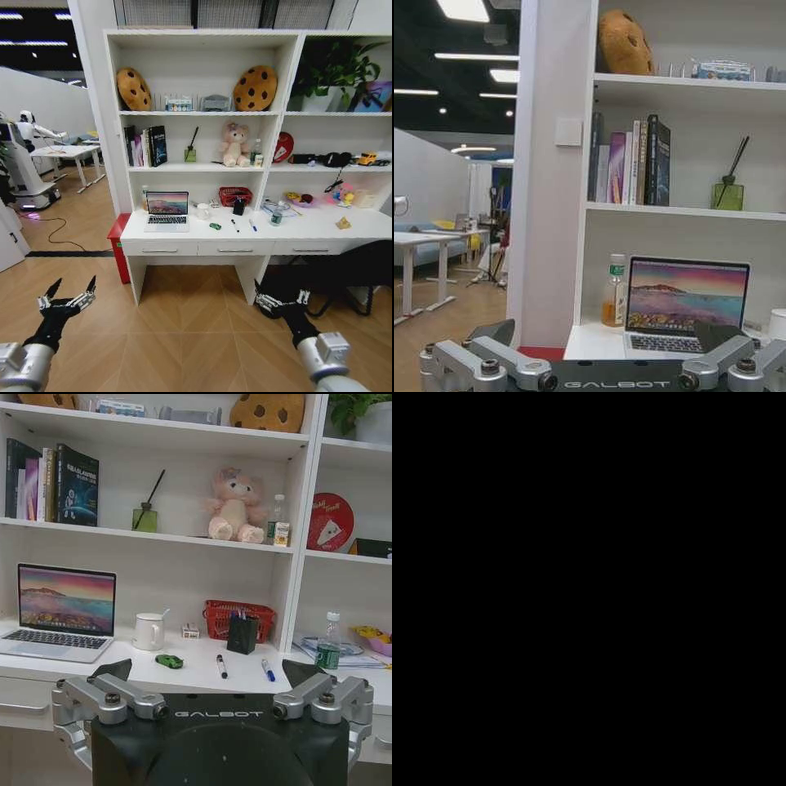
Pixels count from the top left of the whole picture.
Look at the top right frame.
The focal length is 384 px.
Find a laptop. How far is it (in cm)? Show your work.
Pixel: (685, 309)
Edges: (627, 307), (743, 314)
Size in pixels = sqrt((743 - 627)**2 + (314 - 307)**2) = 116 px
Actual size ~ 29.2 cm
Depth = focal length * actual size / size in pixels = 384 * 29.2 / 116 = 96.7 cm
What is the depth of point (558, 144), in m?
1.27
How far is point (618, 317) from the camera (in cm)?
106.9
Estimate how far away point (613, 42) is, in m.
1.01
